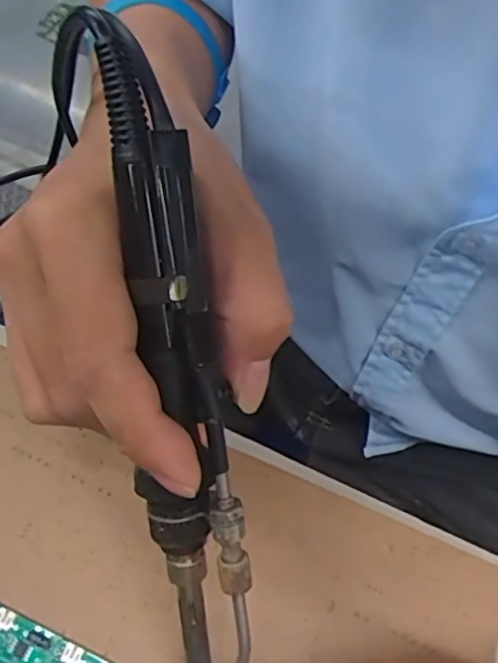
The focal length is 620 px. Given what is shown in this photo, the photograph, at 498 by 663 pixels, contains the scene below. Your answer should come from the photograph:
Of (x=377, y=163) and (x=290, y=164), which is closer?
(x=377, y=163)

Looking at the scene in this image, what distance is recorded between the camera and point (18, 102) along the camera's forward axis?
2215mm

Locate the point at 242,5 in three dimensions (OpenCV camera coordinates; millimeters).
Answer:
(-3, -156, 291)

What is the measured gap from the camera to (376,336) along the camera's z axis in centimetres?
37.4

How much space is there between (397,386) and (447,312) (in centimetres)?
7.1

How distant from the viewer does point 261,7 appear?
0.919ft

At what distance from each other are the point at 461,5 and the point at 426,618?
23.2 centimetres

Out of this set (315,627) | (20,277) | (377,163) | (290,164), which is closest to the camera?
(20,277)

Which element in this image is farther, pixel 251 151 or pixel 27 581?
pixel 251 151

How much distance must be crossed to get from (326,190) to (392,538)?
0.562 ft

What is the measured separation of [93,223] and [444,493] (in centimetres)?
37.3

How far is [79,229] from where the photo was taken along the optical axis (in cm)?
17.3

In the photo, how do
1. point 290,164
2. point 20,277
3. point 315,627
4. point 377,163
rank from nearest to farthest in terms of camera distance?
point 20,277, point 315,627, point 377,163, point 290,164

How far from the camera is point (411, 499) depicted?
0.466m

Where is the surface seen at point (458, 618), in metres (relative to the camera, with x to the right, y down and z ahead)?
(0.082, 0.112, 0.245)

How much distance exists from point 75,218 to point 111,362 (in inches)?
1.68

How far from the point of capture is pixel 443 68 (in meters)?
0.241

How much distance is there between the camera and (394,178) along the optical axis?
0.291m

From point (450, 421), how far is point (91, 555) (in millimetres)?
251

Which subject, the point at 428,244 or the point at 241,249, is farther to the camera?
the point at 428,244

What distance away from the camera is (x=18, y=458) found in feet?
0.860

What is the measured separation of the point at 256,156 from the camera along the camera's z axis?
35.3cm

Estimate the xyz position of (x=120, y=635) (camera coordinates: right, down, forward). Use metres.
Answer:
(-0.049, 0.115, 0.237)
